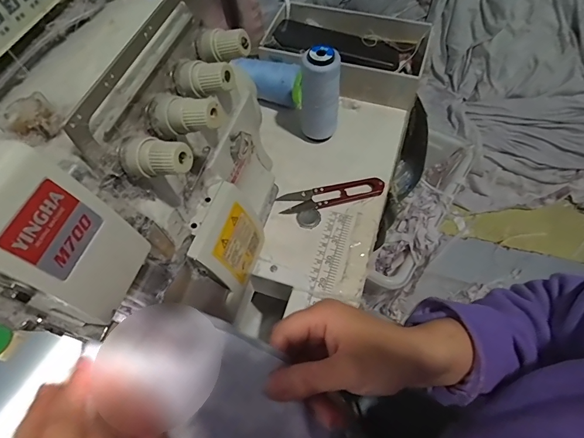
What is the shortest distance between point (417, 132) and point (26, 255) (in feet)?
1.760

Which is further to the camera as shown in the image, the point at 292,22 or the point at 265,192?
the point at 292,22

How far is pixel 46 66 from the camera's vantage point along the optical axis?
238 mm

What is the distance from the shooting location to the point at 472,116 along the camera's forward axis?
4.403 ft

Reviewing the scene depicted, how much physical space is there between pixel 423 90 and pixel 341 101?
107.2 cm

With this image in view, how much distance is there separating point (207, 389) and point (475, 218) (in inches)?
50.16

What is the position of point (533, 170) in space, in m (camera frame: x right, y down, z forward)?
(0.839, -0.170, 1.301)

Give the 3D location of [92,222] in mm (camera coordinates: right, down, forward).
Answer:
(-91, 2, 171)

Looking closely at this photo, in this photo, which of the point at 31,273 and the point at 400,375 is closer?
the point at 31,273

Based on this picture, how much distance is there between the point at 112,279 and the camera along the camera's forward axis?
0.189 meters

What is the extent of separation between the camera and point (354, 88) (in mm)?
485

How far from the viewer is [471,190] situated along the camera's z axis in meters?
1.315

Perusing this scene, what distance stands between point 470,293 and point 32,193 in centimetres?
124.8

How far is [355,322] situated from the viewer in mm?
271

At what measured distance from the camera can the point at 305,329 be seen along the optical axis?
0.270 meters

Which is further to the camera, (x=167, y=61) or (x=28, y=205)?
(x=167, y=61)

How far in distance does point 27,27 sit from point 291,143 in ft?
0.939

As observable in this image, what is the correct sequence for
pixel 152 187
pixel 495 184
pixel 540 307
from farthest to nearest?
pixel 495 184
pixel 540 307
pixel 152 187

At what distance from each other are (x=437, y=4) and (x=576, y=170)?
77.4 centimetres

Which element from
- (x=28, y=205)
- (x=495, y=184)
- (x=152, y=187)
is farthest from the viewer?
(x=495, y=184)

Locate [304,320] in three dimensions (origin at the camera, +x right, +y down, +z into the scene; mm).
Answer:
(9, 74, 272)

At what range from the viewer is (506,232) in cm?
128.0

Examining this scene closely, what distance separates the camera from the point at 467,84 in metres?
1.349
